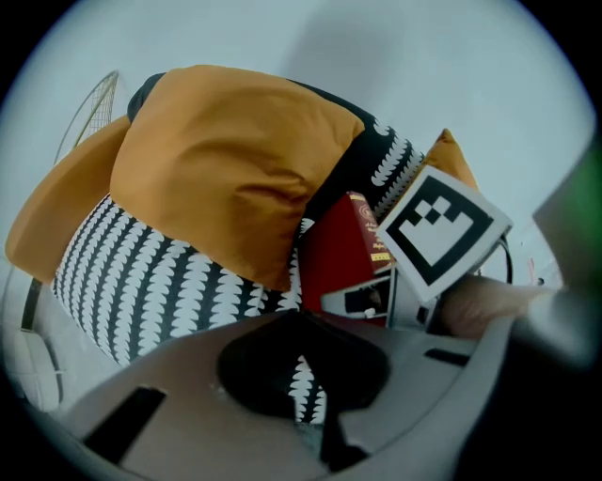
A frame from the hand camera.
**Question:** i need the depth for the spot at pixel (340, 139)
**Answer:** about 224 mm

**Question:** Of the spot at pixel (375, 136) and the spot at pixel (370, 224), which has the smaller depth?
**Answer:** the spot at pixel (370, 224)

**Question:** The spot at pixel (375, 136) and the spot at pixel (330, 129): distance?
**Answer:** about 188 mm

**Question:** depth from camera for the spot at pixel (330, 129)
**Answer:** about 202 mm

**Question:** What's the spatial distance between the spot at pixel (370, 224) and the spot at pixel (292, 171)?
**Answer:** about 135 mm

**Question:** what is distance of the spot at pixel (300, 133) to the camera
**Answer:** about 177 mm

